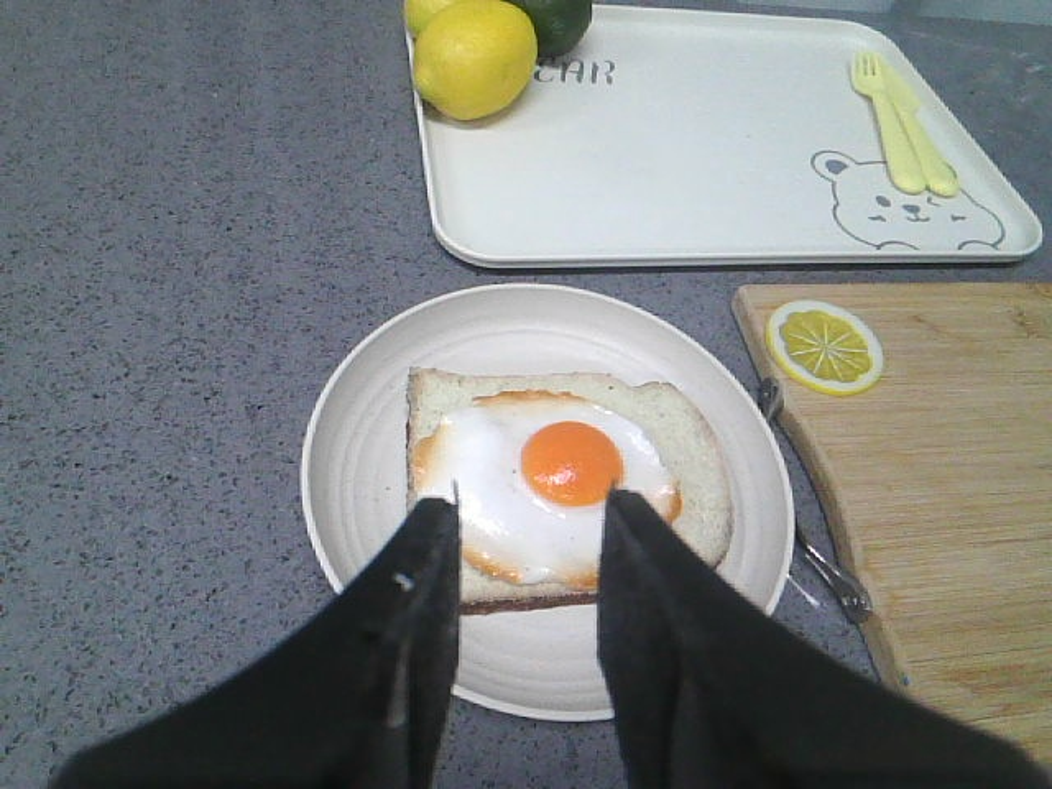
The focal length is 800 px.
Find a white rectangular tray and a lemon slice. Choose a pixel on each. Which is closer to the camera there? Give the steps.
White rectangular tray: at (696, 138), depth ≈ 53.1 cm
Lemon slice: at (827, 349), depth ≈ 39.9 cm
Compare the depths: 39.9 < 53.1
Closer: lemon slice
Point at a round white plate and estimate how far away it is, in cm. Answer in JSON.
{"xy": [528, 664], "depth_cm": 29.8}
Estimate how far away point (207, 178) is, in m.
0.44
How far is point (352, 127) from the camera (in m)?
0.49
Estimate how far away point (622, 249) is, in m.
0.45
